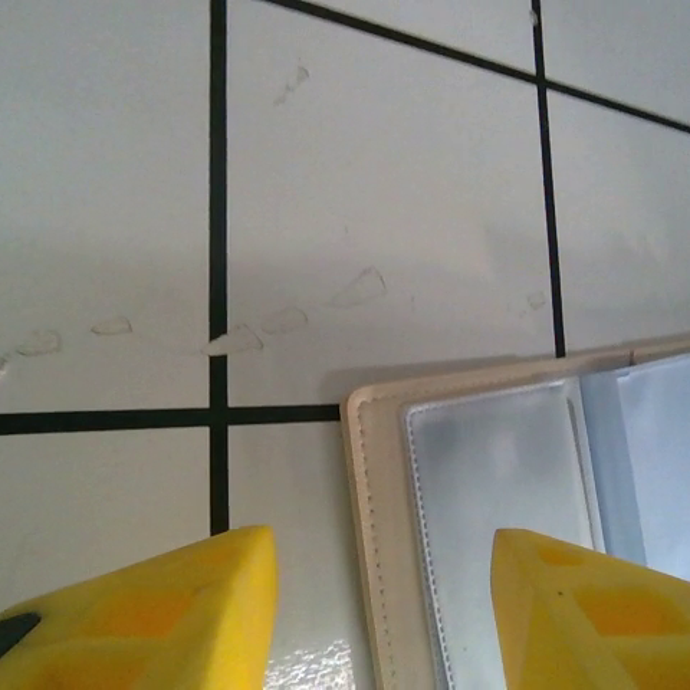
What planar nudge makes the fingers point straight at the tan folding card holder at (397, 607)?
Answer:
0.4 centimetres right and 4.2 centimetres down.
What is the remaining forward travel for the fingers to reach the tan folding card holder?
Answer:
I'd say 2.4 centimetres.
